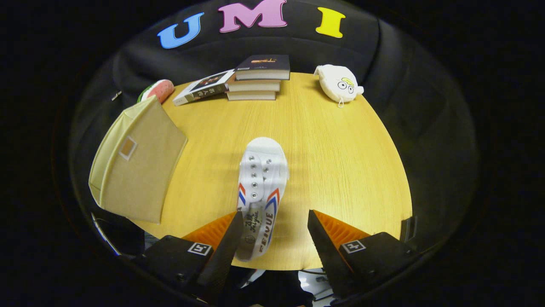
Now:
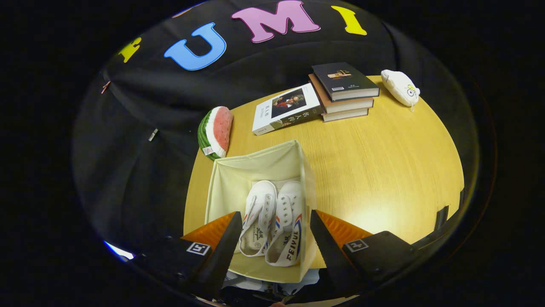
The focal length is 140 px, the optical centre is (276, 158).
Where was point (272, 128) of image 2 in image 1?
[186, 100]
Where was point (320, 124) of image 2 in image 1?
[224, 102]
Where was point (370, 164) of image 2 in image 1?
[242, 142]
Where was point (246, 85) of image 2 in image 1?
[198, 67]
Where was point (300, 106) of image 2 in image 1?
[211, 83]
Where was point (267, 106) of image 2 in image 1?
[195, 83]
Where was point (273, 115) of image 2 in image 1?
[191, 89]
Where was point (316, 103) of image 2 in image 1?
[223, 81]
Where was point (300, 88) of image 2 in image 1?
[227, 72]
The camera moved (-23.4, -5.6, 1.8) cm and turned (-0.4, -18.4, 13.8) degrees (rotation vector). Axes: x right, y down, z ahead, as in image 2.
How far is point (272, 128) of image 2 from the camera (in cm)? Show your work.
In image 1: (186, 100)
Lens distortion: too large to triangulate
Estimated depth ≈ 48.5 cm
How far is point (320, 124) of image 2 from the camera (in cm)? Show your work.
In image 1: (224, 102)
Lens distortion: too large to triangulate
Estimated depth ≈ 44.1 cm
